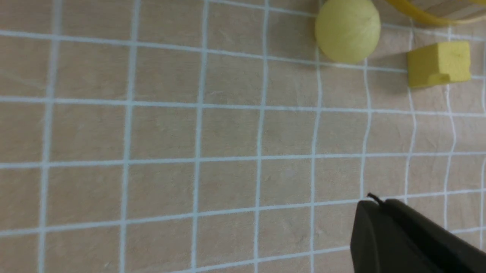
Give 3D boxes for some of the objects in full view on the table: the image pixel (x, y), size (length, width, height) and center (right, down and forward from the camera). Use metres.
- yellow cube: [443, 63], [0.037, 0.034, 0.033], [0.170, -0.061, 0.303] m

